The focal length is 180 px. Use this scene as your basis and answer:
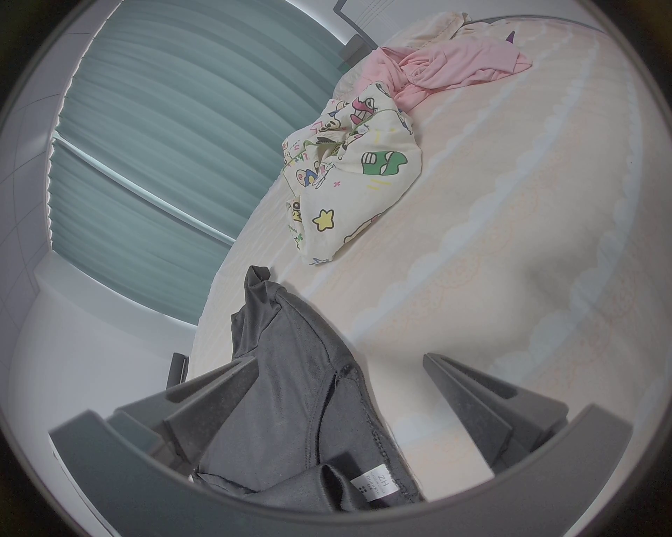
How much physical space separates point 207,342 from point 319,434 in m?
0.712

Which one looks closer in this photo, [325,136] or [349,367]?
[349,367]

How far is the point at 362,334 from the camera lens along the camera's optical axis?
0.129 meters

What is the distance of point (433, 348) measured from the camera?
0.090 m

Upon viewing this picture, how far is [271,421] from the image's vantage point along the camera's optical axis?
0.482 ft

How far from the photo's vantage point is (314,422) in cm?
11.7

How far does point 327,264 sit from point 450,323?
0.450 feet

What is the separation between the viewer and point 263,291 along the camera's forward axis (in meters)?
0.251

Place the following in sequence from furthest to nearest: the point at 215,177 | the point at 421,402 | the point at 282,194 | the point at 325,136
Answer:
1. the point at 215,177
2. the point at 282,194
3. the point at 325,136
4. the point at 421,402

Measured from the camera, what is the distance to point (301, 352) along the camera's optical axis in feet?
0.515

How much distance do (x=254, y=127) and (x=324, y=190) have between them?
4.542 feet

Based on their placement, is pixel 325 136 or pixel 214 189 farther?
pixel 214 189

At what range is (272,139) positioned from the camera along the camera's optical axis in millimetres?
1120

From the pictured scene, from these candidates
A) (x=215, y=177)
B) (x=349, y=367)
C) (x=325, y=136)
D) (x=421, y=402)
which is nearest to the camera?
(x=421, y=402)

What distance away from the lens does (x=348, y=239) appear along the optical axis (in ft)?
0.570

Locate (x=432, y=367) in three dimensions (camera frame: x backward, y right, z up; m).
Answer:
(-0.078, 0.049, -0.050)

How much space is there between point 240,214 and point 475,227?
1648 millimetres

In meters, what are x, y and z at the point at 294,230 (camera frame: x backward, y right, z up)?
(-0.217, -0.050, 0.046)

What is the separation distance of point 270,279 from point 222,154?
1.370 metres

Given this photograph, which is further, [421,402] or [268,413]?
[268,413]

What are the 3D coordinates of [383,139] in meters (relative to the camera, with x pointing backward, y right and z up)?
(-0.156, 0.048, 0.129)

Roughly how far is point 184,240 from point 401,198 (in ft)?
6.379

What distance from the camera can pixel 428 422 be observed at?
2.84 inches
